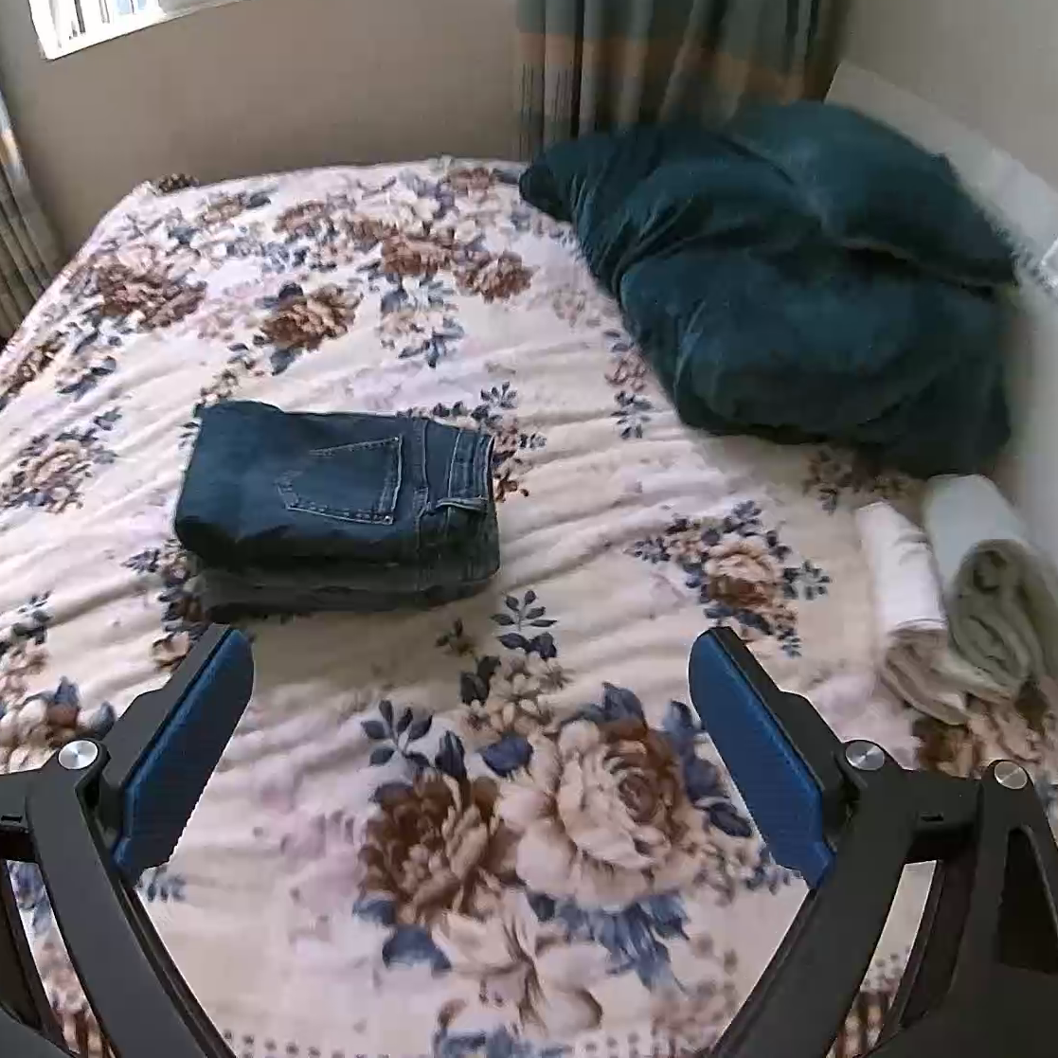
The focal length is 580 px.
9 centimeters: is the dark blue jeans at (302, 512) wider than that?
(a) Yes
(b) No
a
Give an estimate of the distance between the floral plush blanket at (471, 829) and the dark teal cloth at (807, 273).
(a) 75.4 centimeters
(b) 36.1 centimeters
a
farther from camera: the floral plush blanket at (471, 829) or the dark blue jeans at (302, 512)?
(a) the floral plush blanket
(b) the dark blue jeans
b
